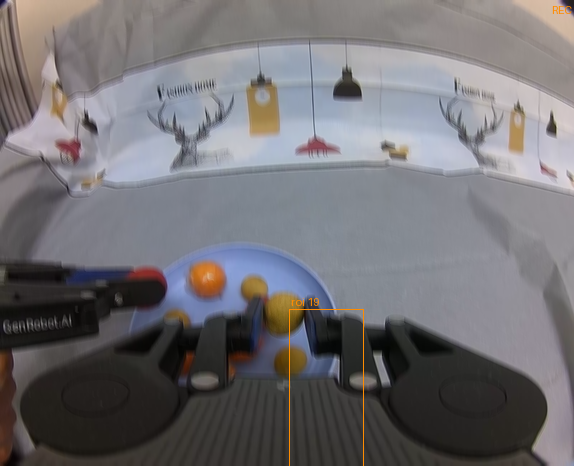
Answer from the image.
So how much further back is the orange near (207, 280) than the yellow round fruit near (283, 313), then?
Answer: 13 cm
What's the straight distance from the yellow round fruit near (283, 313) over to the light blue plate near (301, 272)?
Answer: 14 cm
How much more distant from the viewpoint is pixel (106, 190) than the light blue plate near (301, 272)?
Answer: 15 cm
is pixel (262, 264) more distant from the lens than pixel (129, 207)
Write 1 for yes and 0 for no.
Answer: 0
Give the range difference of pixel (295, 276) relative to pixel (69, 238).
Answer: -8 cm
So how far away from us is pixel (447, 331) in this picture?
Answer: 22 cm
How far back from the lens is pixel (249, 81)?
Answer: 46 cm
